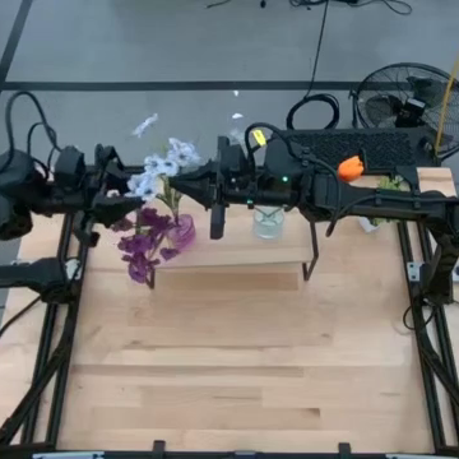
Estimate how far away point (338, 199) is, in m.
0.645
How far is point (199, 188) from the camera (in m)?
0.635
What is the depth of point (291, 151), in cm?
58.3
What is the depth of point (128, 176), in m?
0.664
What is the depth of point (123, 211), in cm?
64.6
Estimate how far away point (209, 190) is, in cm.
61.9
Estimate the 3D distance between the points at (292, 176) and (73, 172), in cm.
32.1
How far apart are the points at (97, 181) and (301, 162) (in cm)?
33.0
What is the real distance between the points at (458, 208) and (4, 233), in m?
0.762
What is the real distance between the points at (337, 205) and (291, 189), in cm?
8.6
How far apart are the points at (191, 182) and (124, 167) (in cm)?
16.5
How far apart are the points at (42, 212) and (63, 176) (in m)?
0.113
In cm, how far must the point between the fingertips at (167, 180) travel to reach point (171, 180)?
1.0
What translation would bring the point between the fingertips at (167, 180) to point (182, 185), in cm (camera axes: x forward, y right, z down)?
-0.7, 2.6, 0.9
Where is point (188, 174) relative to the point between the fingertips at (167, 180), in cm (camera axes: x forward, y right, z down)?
-0.2, 3.3, -1.0
